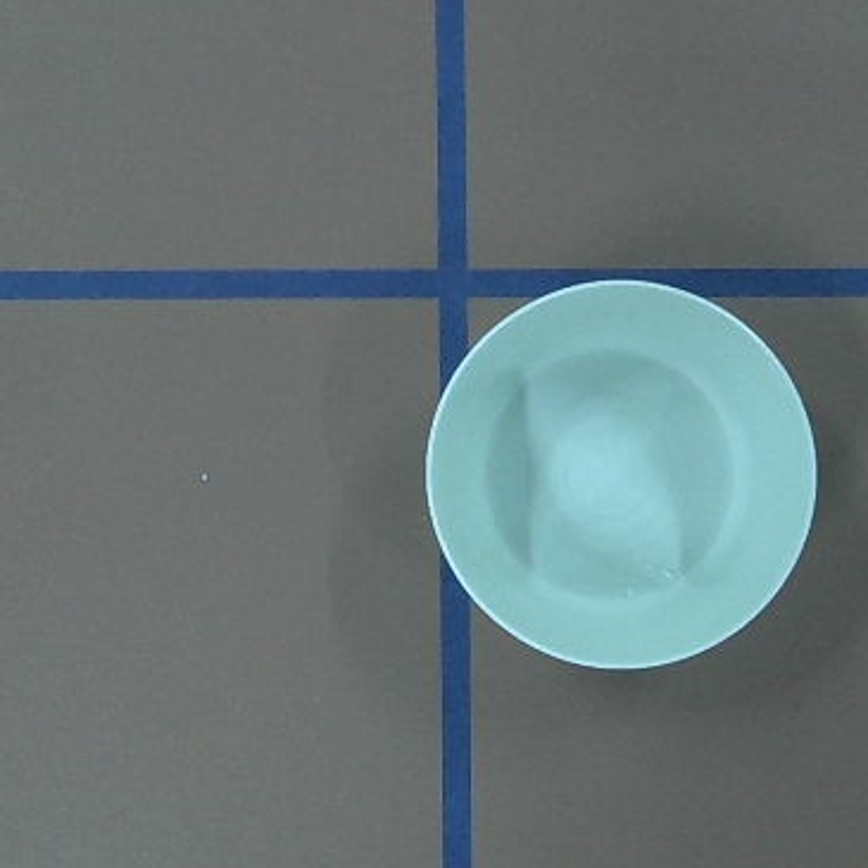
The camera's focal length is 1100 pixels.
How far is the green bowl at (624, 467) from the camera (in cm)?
34.6
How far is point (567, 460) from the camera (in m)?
0.382
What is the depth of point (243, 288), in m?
0.386
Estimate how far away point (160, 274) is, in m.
0.385
